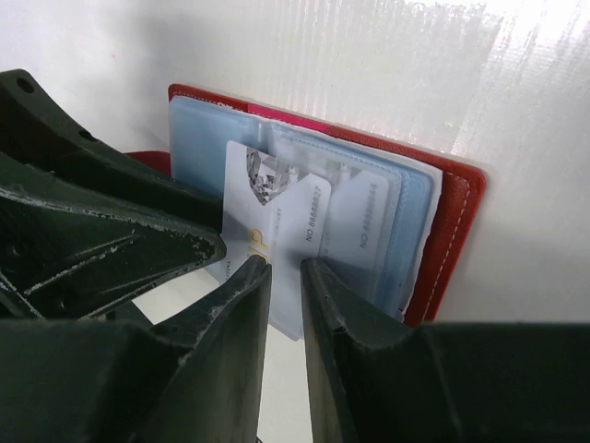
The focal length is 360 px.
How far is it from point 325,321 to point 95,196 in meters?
0.112

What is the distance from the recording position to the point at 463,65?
0.333 feet

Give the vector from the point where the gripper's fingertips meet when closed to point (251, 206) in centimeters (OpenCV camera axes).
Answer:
(-1.6, -2.4, 1.2)

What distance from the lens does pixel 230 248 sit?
18.1 centimetres

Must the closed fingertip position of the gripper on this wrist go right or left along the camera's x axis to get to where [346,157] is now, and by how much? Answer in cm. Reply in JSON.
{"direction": "right", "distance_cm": 2.1}

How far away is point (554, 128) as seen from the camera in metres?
0.092

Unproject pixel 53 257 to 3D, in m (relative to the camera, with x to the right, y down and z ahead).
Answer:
(-0.099, 0.016, 0.148)

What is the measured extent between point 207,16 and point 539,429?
7.11 inches

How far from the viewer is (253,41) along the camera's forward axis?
149mm

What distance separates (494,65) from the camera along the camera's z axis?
0.316 feet

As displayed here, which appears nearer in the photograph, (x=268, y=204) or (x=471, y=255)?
(x=471, y=255)

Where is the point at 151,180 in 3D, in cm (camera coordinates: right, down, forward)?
(-6.7, -1.8, 17.1)

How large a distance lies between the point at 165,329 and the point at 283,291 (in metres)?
0.095

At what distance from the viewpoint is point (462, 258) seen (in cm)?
11.6

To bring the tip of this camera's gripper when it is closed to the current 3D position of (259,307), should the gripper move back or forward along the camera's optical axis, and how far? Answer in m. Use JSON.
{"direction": "back", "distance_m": 0.041}

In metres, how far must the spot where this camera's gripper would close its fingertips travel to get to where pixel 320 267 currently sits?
0.028

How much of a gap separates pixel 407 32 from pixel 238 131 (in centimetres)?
7.9

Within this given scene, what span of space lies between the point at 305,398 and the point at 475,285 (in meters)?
0.119

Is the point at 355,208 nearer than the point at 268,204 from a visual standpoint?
Yes

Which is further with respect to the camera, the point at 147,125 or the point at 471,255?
the point at 147,125

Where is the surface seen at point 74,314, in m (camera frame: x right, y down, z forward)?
(-0.093, 0.041, 0.153)

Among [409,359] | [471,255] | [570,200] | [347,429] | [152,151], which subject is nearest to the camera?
[409,359]

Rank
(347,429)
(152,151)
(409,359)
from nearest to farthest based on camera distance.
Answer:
(409,359), (347,429), (152,151)

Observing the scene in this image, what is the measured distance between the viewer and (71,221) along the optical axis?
142 millimetres

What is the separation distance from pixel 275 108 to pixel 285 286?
0.253 feet

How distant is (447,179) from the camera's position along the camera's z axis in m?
0.110

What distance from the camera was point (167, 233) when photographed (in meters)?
0.151
